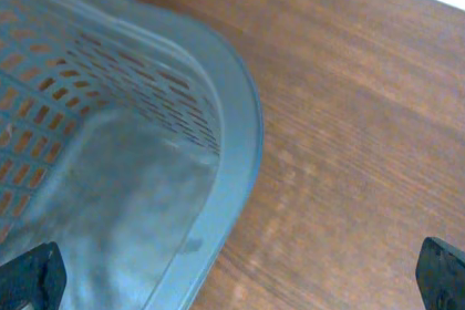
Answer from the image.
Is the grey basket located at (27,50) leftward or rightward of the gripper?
left
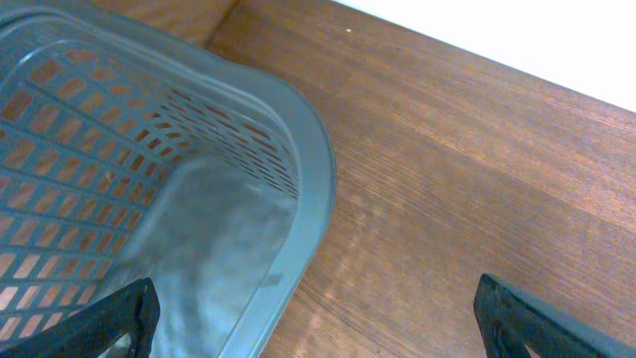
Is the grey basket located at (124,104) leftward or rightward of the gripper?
left
